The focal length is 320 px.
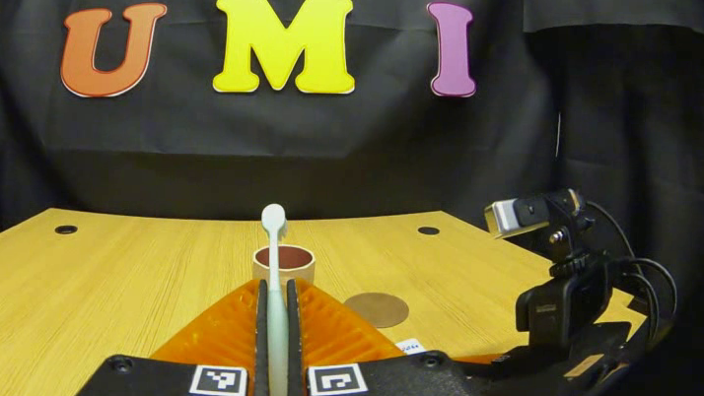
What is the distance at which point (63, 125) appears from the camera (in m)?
0.47

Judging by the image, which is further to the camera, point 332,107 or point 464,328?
point 332,107

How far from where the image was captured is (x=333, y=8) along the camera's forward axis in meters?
0.63

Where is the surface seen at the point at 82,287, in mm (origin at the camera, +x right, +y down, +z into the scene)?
(-344, 159, 294)

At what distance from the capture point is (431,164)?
2.608 feet

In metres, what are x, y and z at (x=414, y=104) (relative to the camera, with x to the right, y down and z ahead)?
(0.160, -0.247, 0.724)

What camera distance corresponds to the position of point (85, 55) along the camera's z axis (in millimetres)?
462

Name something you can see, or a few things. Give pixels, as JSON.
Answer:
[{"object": "cup", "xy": [284, 265]}]

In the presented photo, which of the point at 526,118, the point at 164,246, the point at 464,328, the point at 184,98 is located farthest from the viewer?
the point at 526,118

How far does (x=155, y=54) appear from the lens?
0.54 m

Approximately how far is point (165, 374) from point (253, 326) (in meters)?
0.04

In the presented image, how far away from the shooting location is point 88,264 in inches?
13.75

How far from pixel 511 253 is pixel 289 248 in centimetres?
46.0

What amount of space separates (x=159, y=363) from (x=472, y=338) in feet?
1.20

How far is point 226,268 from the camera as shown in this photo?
45.4 cm

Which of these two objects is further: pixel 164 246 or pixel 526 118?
pixel 526 118

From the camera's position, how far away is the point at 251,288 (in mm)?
135

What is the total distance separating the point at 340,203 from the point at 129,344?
1.872 ft
